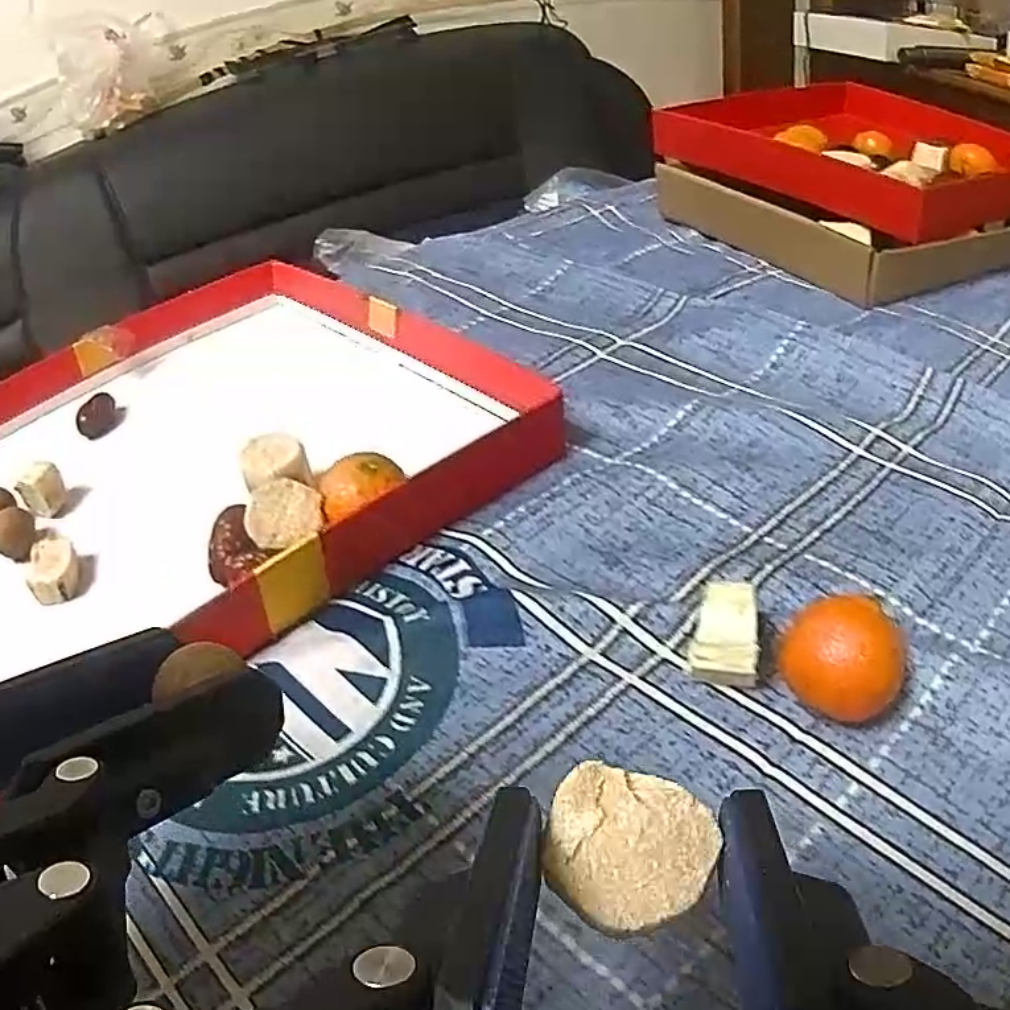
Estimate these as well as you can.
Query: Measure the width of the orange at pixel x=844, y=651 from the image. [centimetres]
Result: 3.3
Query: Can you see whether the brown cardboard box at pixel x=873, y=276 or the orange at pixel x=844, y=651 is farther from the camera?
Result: brown cardboard box
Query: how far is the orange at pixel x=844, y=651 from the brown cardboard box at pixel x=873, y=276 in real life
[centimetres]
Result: 29.6
